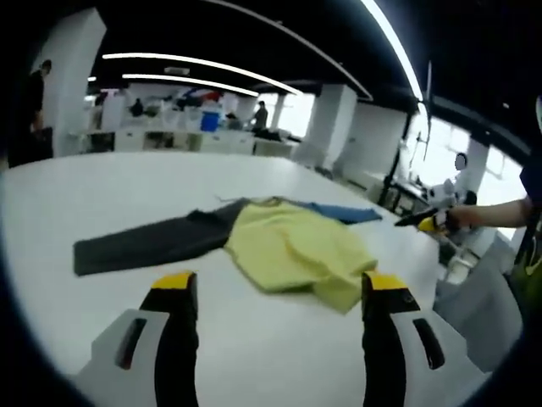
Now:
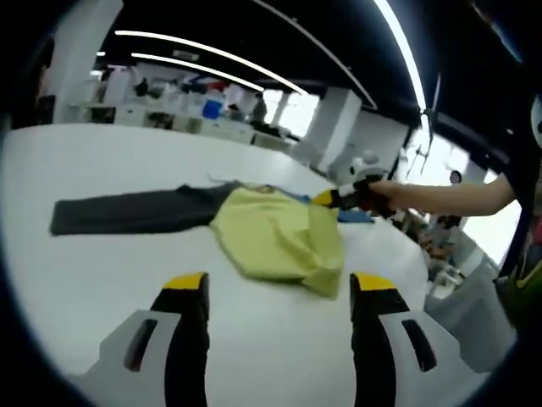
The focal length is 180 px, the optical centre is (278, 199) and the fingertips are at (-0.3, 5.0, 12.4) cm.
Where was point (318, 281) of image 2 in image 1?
[333, 292]
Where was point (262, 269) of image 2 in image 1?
[278, 284]
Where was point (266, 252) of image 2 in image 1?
[280, 266]
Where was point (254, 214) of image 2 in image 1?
[265, 230]
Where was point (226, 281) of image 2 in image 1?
[245, 300]
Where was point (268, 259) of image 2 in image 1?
[283, 273]
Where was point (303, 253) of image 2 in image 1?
[316, 263]
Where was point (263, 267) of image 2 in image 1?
[279, 282]
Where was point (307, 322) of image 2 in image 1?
[324, 331]
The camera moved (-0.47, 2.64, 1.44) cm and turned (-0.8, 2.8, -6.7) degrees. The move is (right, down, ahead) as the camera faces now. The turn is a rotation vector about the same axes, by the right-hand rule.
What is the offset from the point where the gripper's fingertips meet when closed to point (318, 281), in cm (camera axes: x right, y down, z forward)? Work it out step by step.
Match in image 1: (333, 292)
Lens distortion: too large to triangulate
Depth by eye ≈ 23.4 cm
Right of the camera ≈ 5.7 cm
Down from the camera ≈ 11.7 cm
Offset = (right, down, depth) - fingertips = (5.7, 11.7, 23.4) - (-0.3, 5.0, 12.4) = (6.0, 6.7, 11.0) cm
Between the fingers? no
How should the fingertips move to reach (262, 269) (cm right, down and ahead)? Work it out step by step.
Match in image 1: (278, 284)
Lens distortion: too large to triangulate
Depth by eye ≈ 23.6 cm
Right of the camera ≈ -2.1 cm
Down from the camera ≈ 9.6 cm
Offset = (right, down, depth) - fingertips = (-2.1, 9.6, 23.6) - (-0.3, 5.0, 12.4) = (-1.8, 4.6, 11.2) cm
Between the fingers? no
